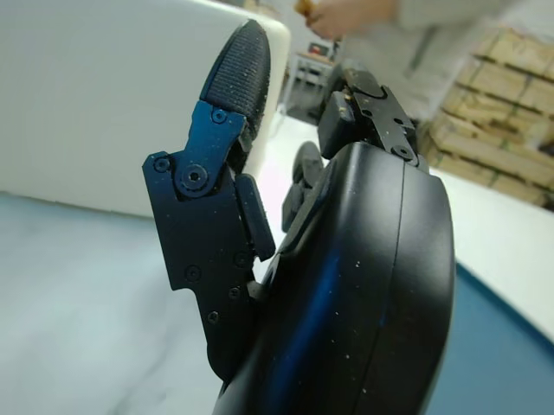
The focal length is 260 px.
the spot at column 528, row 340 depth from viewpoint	24.7 centimeters.
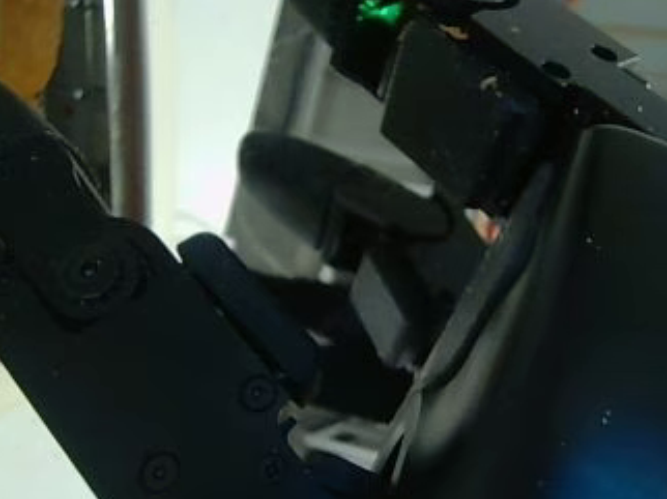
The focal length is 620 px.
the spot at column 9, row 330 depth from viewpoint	8.0 centimeters.
